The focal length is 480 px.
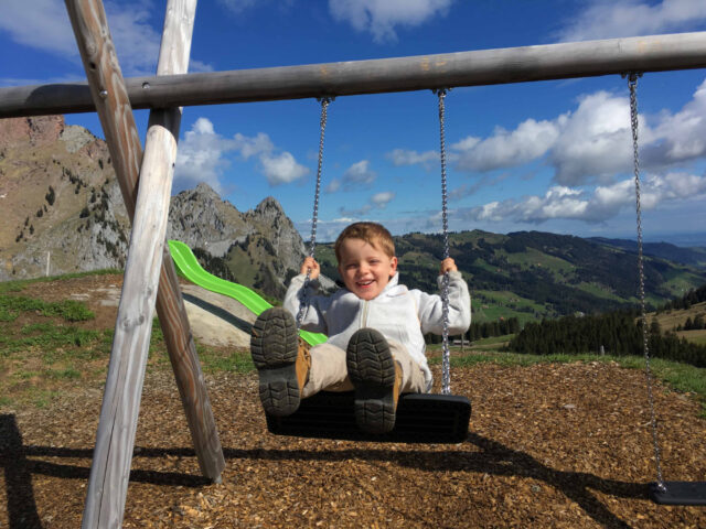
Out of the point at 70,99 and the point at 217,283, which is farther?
the point at 217,283

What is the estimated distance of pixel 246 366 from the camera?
10.4m

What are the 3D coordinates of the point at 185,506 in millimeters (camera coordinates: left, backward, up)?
(1526, -4352, -2210)

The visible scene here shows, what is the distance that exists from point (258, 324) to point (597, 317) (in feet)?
210

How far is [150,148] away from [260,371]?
67.8 inches

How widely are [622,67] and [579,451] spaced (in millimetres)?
4013

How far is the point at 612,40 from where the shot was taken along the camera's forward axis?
336 centimetres

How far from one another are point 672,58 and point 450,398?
2.81 meters

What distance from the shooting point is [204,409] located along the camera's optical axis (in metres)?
4.28

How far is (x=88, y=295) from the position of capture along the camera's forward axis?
43.8 ft

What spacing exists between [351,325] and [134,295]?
4.98 feet

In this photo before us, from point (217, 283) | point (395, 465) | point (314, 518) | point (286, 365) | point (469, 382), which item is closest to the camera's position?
point (286, 365)

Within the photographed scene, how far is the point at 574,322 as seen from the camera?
56.8 m

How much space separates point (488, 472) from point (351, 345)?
9.98ft

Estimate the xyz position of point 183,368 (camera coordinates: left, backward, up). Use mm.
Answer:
(1421, -4000, -875)

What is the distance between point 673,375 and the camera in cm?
757

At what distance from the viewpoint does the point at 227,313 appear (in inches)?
626

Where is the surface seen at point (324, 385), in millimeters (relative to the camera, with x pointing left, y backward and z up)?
(185, -3141, -796)

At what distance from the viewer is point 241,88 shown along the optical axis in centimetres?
358

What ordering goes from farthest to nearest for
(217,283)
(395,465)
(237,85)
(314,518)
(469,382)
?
(217,283) → (469,382) → (395,465) → (314,518) → (237,85)

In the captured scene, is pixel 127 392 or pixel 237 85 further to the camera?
pixel 237 85

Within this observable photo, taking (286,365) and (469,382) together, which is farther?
(469,382)

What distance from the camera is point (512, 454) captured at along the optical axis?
5242 millimetres
